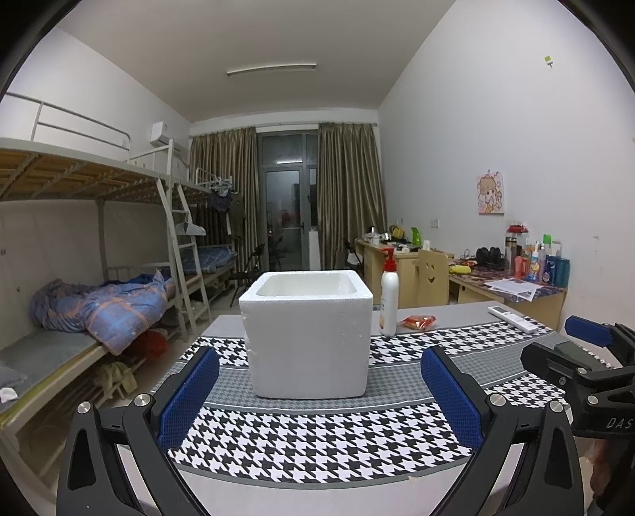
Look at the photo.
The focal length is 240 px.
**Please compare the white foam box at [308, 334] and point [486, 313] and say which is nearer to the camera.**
The white foam box at [308, 334]

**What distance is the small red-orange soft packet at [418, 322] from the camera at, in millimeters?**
Approx. 555 millimeters

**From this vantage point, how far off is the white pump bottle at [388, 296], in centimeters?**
Approx. 51.6 centimeters

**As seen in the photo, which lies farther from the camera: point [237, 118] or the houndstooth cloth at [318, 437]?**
Point [237, 118]

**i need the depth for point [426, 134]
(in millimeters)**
Approx. 2150 millimeters

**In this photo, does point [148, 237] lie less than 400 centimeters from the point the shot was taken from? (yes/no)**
Yes

